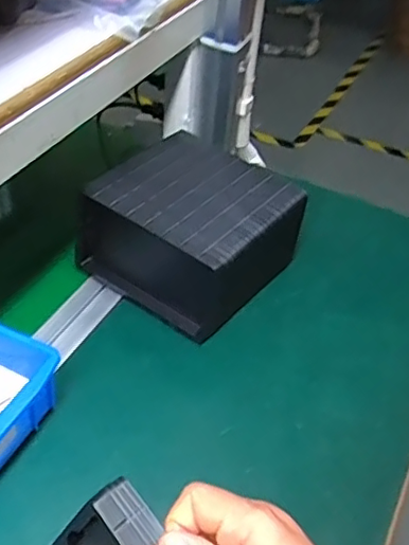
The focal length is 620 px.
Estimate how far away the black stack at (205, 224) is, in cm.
61.4
